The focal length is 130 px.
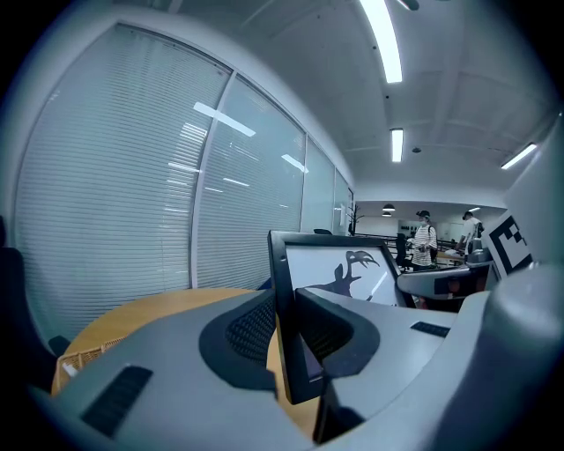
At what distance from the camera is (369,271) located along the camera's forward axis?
0.466 ft

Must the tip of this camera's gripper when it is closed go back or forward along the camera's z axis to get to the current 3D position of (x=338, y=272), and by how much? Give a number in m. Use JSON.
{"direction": "forward", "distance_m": 0.020}

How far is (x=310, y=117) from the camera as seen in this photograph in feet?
5.160

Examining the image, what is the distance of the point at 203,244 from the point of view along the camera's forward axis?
0.702m

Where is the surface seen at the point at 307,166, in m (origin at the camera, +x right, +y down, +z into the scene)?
(0.296, -0.707, 1.514)

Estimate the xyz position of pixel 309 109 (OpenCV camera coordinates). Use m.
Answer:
(0.395, -1.687, 1.555)

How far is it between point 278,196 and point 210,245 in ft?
2.264

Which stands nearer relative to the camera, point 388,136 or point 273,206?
point 273,206

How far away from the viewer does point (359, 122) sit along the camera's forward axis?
84.97 inches

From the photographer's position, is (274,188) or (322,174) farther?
(322,174)

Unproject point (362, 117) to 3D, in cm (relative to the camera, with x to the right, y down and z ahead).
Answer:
(160.9, -217.3, 199.7)

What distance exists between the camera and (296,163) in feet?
4.433

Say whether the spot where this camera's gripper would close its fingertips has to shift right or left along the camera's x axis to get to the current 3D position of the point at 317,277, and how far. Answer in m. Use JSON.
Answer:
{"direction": "right", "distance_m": 0.027}

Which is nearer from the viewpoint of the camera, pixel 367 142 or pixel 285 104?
pixel 285 104

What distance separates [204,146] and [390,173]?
4.746m

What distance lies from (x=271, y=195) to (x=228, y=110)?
0.725 meters

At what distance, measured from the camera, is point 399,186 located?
10.419ft

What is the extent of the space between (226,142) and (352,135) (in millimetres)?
3157

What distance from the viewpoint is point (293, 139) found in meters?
1.279

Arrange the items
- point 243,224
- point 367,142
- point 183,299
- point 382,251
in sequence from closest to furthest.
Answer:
point 382,251
point 183,299
point 243,224
point 367,142

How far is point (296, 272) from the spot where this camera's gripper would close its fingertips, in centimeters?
1.6

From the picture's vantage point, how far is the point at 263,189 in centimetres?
103.4

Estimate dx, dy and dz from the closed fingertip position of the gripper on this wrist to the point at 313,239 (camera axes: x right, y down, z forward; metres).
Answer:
(0.026, -0.038, 0.033)

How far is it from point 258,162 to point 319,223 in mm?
1238

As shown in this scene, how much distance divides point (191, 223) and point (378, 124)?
3.580m

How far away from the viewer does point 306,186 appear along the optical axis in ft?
5.006

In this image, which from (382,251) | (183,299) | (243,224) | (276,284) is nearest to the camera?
(276,284)
